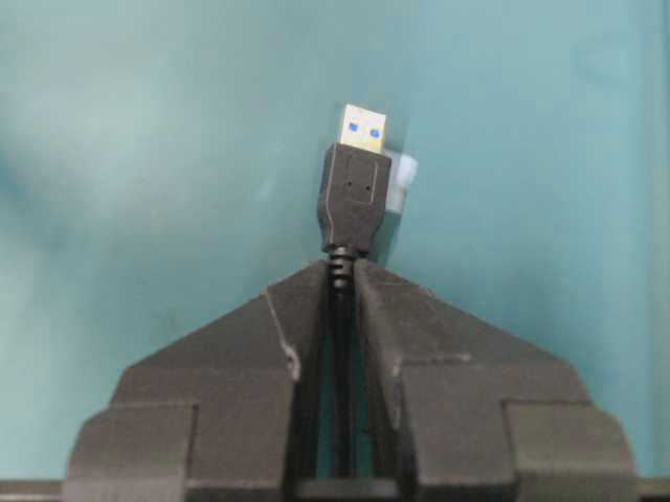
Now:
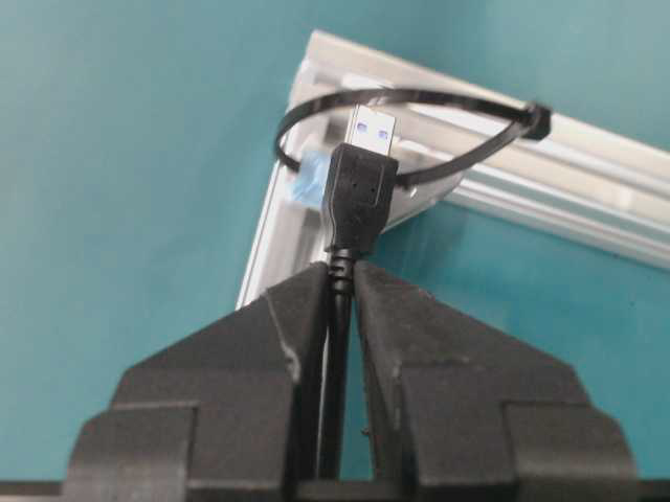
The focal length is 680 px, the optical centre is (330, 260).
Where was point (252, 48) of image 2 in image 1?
out of view
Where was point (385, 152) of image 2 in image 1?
moved
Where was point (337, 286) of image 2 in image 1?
moved
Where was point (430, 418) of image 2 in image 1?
on the gripper
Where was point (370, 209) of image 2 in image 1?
moved
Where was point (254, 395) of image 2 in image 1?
on the gripper
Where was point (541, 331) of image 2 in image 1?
out of view
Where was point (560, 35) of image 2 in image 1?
out of view
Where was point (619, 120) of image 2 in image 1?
out of view
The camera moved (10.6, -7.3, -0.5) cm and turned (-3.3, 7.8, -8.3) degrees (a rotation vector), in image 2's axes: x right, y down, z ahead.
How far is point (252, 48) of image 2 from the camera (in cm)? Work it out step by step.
In image 1: out of view, so can't triangulate
Depth ≈ 23.8 cm
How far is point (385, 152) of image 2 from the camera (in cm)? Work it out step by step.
In image 1: it moved, so can't triangulate
Depth ≈ 16.8 cm
